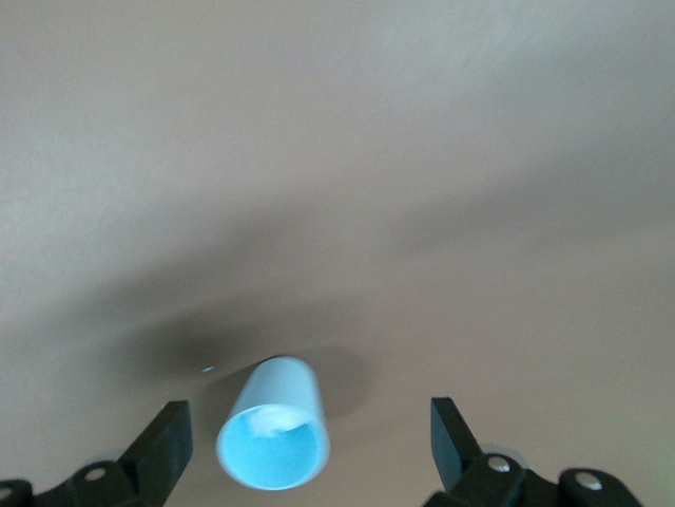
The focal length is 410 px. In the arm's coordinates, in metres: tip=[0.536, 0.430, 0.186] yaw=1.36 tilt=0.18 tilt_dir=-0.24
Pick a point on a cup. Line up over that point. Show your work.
Cup: at (272, 446)
Going straight down, the gripper lands at: (325, 260)
Gap right in the picture ≈ -0.045 m
Gap up in the picture ≈ -0.140 m
Picture right, in the arm's axes = (cos(yaw), sin(yaw)) = (cos(1.36), sin(1.36)) = (0.209, 0.978)
Picture up, in the arm's axes = (-sin(yaw), cos(yaw)) = (-0.978, 0.209)
Move = gap right × picture right + gap up × picture up = -0.045 × (0.209, 0.978) + (-0.140) × (-0.978, 0.209) = (0.128, -0.073) m
Target = tip + move = (0.536, 0.430) + (0.128, -0.073) = (0.664, 0.357) m
Length of the move = √(0.128² + (-0.073)²) = 0.147 m
Already lined up (within 0.02 m)? 0.147 ≥ 0.02, so no
